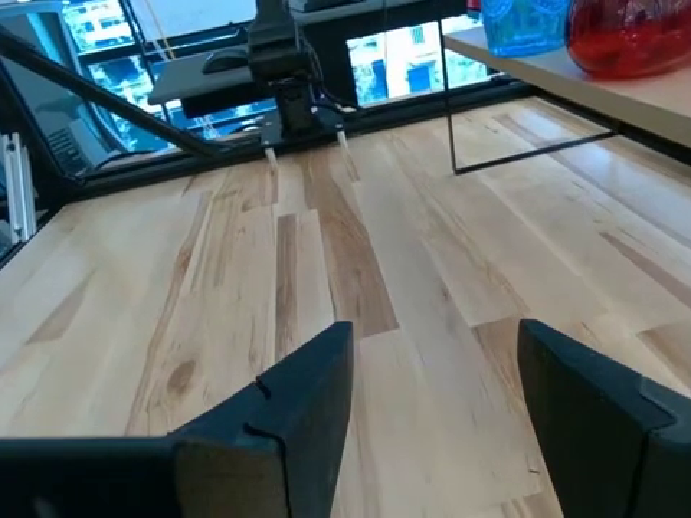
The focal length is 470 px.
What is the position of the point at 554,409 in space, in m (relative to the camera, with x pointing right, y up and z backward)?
(0.039, -0.028, -0.083)

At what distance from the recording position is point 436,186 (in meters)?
0.51

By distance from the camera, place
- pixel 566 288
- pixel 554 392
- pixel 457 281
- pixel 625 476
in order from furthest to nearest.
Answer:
pixel 457 281 → pixel 566 288 → pixel 554 392 → pixel 625 476

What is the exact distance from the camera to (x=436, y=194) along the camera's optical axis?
1.595 feet

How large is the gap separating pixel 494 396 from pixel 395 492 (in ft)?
0.25

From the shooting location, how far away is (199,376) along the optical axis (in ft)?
1.09

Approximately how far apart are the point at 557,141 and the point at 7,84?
27.25 inches

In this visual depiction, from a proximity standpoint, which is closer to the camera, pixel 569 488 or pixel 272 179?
pixel 569 488

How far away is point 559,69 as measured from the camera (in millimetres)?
257

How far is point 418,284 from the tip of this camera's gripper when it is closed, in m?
0.26

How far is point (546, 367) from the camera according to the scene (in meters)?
0.09

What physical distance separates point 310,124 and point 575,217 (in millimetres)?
440

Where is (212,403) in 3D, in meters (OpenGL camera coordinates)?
(-0.083, -0.092, -0.307)

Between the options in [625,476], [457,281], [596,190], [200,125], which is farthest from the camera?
[200,125]

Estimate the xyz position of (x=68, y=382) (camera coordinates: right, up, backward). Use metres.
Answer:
(-0.199, -0.089, -0.360)

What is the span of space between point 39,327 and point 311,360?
0.44 metres

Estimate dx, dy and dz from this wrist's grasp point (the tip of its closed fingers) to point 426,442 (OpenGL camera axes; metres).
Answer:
(0.021, -0.078, -0.136)

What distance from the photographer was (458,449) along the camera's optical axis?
0.23 meters

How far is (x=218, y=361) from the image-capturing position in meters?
0.34

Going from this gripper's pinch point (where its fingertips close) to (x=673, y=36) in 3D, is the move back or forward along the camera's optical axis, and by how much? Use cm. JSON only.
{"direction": "forward", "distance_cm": 8.9}

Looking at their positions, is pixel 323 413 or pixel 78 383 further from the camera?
pixel 78 383

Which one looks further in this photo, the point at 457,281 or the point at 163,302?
the point at 163,302

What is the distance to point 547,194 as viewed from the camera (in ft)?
1.42

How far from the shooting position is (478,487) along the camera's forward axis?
0.22 metres

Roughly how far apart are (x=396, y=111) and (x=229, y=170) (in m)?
0.27

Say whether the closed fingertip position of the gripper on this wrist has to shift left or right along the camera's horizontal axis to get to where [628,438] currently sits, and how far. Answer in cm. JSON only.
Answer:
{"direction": "right", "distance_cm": 1.7}

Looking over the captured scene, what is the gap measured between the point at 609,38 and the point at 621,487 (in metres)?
0.22
